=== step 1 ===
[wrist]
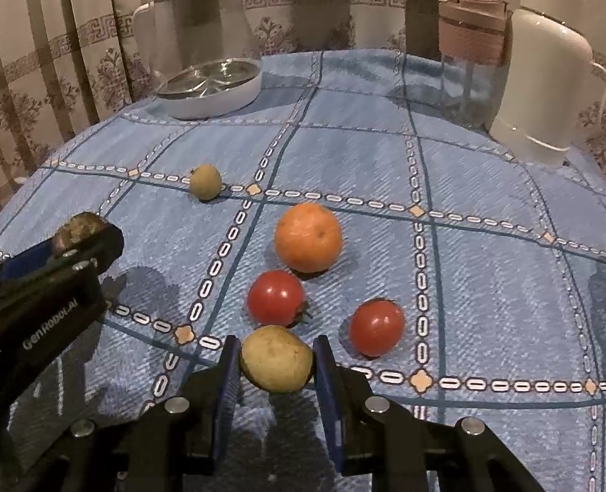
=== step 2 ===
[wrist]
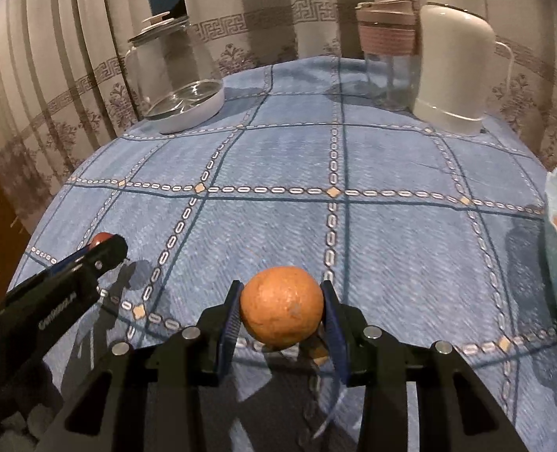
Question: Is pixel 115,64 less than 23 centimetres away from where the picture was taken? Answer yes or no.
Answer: No

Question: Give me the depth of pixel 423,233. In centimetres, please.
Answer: 15.7 centimetres

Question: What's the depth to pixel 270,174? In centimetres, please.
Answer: 22.5 centimetres

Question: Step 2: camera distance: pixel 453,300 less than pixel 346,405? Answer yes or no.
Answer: No

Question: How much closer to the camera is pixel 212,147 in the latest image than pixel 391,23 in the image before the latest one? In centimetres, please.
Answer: 10.6 centimetres

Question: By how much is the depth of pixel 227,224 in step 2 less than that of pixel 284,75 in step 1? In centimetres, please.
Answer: 25.1 centimetres

